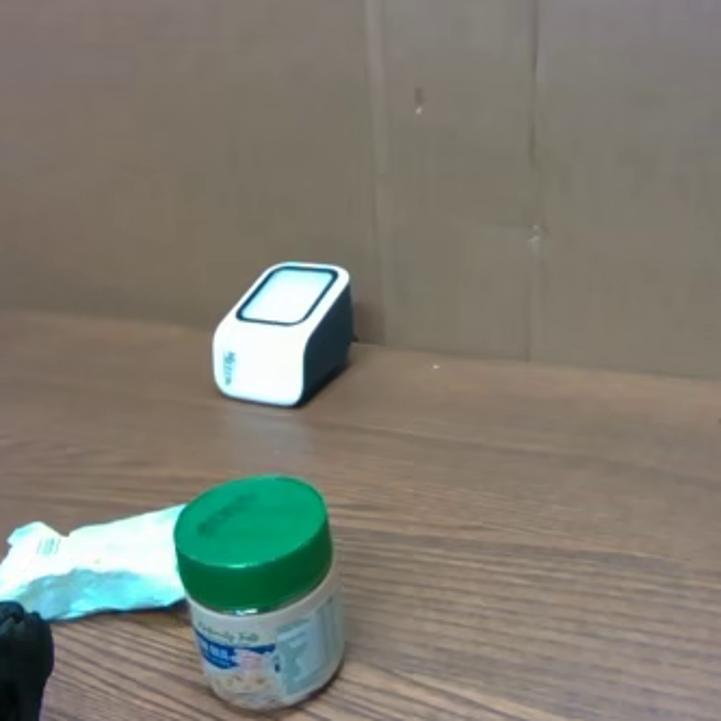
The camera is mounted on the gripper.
### In this picture, the green-lidded jar seen at (252, 533) is left of the gripper or right? Reply in plain English.
Measured against the claw, the green-lidded jar seen at (252, 533) lies left.

### find the forward offset of the green-lidded jar seen at (252, 533) from the fingertips along the approach axis
Round it. Reply in plain English.
The approach-axis offset between the TCP and the green-lidded jar seen at (252, 533) is 7 inches.

